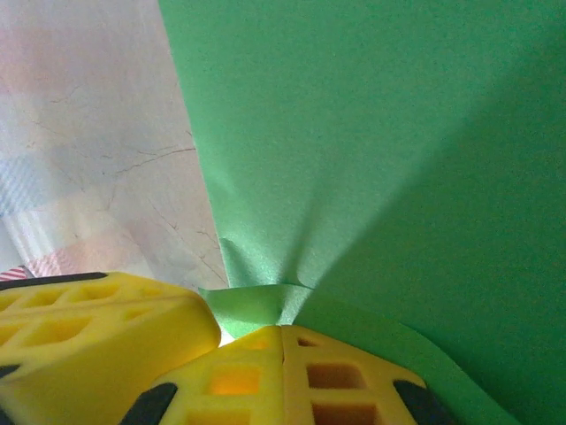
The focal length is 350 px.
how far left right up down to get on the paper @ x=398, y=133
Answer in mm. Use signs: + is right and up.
[+17, +60]
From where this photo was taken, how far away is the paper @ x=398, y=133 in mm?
52
